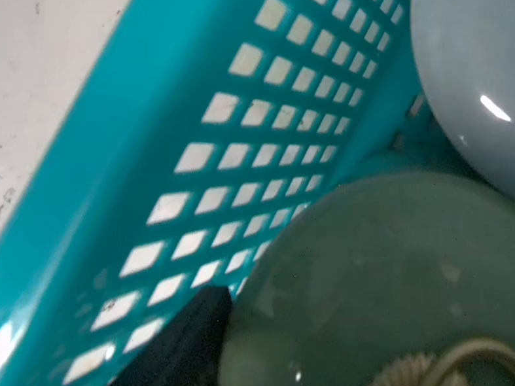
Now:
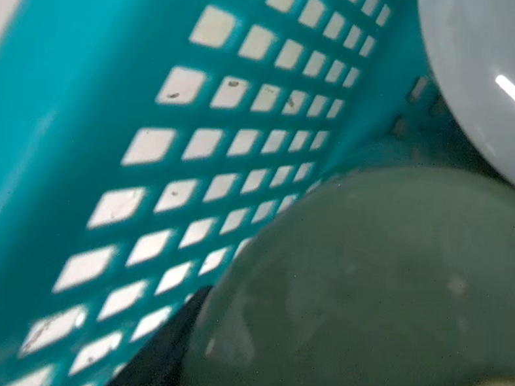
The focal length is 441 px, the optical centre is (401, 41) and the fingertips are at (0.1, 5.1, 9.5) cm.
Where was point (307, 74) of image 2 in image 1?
[318, 95]
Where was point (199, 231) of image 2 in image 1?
[228, 233]
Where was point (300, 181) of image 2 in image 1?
[311, 191]
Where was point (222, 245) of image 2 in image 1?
[245, 247]
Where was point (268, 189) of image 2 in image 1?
[284, 197]
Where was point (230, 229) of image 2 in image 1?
[252, 232]
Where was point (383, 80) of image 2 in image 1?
[384, 99]
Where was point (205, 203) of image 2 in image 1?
[233, 207]
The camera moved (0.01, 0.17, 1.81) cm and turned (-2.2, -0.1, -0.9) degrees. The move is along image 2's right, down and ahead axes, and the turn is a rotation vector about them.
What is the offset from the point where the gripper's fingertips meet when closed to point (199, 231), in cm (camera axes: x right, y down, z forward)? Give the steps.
Same point in image 1: (228, 233)
Lens distortion: small
Corrected for the turn = (228, 233) rotated by (2.2, 0.1, 0.9) degrees = (229, 210)
Disparity in x = 229 - 199 = 30 px
Pixels from centre = 229 - 401 = -172 px
Depth = (focal length * move right - pixels from centre * move ahead) / disparity = (441 * 0.01 - (-172) * 1.81) / 30 = (4.41 - (-311.32)) / 30 = 315.73 / 30 = 10.5 cm
Right of the camera ≈ -4.8 cm
Down from the camera ≈ 4.2 cm
From the fingertips = (right, down, depth) - fingertips = (-4.8, 4.2, 10.5) - (0.1, 5.1, 9.5) = (-4.9, -0.9, 1.0) cm
Between the fingers? maybe
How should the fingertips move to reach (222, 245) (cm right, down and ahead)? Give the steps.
Same point in image 1: (245, 247)
Lens distortion: small
Corrected for the turn = (245, 247) rotated by (2.2, 0.1, 0.9) degrees = (245, 224)
Disparity in x = 245 - 222 = 23 px
Pixels from centre = 245 - 401 = -156 px
Depth = (focal length * move right - pixels from centre * move ahead) / disparity = (441 * 0.01 - (-156) * 1.81) / 23 = (4.41 - (-282.36)) / 23 = 286.77 / 23 = 12.5 cm
Right of the camera ≈ -5.0 cm
Down from the camera ≈ 5.4 cm
From the fingertips = (right, down, depth) - fingertips = (-5.0, 5.4, 12.5) - (0.1, 5.1, 9.5) = (-5.1, 0.3, 3.0) cm
Between the fingers? no
